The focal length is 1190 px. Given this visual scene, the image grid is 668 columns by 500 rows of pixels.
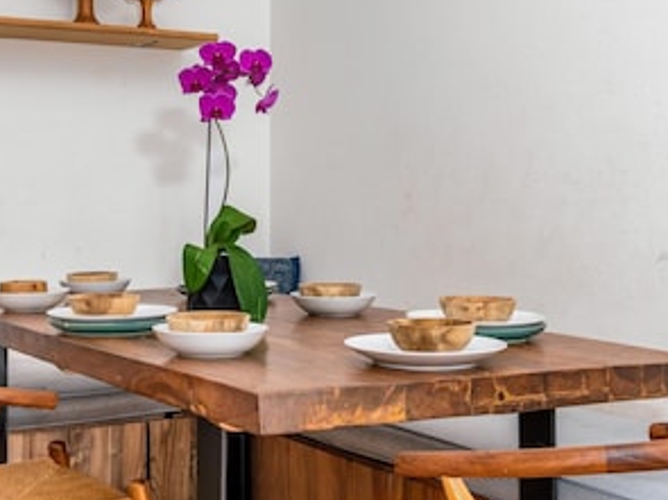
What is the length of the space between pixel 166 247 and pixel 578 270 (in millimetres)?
1643

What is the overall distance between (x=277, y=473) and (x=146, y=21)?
5.18 ft

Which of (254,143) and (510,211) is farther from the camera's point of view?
(254,143)

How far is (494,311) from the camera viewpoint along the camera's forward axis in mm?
2129

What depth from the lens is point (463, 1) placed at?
3.41 meters

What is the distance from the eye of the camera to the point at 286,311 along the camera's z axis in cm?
263

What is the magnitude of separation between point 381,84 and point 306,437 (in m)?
1.26

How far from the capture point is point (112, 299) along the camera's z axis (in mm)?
2189

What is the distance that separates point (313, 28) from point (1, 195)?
120 cm

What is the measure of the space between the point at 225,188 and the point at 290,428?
9.08ft

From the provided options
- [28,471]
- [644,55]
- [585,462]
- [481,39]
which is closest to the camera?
[585,462]

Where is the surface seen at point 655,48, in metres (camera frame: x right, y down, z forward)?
(0.75, -0.47, 2.81)

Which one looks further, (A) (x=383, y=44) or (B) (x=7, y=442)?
(A) (x=383, y=44)

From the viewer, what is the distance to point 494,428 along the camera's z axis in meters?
2.64

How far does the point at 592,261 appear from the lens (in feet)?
9.87

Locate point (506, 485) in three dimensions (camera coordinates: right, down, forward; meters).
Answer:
(0.33, 0.45, 2.33)

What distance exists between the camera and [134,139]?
4098mm

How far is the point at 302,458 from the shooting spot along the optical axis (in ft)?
10.2

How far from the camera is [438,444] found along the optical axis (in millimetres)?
2619

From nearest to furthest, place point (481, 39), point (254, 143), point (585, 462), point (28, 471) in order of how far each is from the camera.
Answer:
1. point (585, 462)
2. point (28, 471)
3. point (481, 39)
4. point (254, 143)

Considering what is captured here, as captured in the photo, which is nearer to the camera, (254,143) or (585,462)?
(585,462)

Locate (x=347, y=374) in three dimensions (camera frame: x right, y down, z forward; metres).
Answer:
(0.02, 0.17, 1.67)

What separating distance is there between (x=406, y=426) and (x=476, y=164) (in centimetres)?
93
